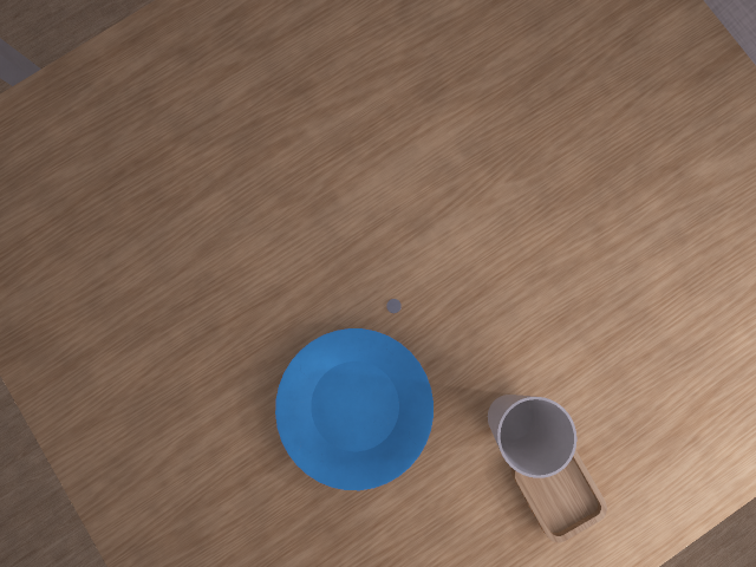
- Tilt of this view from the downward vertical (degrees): 6°
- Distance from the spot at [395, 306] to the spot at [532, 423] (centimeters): 23.9 cm
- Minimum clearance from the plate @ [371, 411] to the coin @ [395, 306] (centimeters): 3.4 cm
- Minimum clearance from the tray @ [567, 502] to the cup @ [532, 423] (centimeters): 1.7 cm
